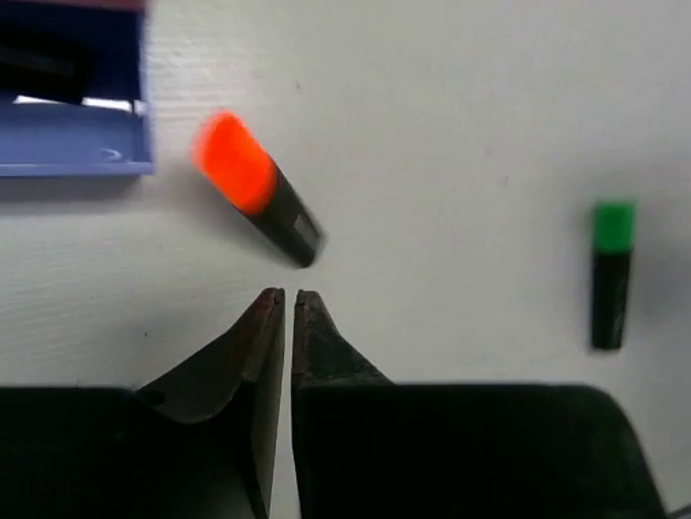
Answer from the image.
- Could you check if pixel (484, 29) is closer to the camera than 30 in?
- yes
- Which of pixel (471, 52) or pixel (661, 178) is the shorter distance from the camera?
- pixel (471, 52)
- What's the distance from my viewpoint to pixel (130, 59)?
- approximately 9.4 in
- What's the range from the camera to pixel (302, 228)?
- approximately 10.3 in
